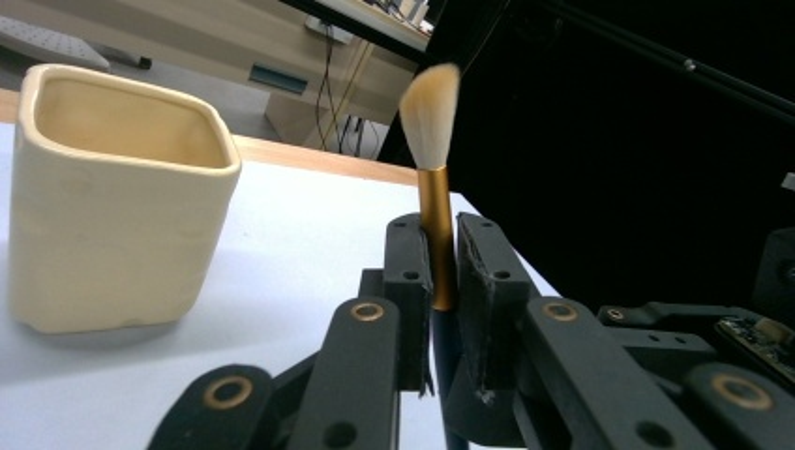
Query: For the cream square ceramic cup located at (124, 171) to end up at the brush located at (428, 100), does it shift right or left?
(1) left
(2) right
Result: (2)
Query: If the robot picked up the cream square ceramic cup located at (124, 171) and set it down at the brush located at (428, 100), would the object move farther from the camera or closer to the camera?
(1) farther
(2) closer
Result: (2)
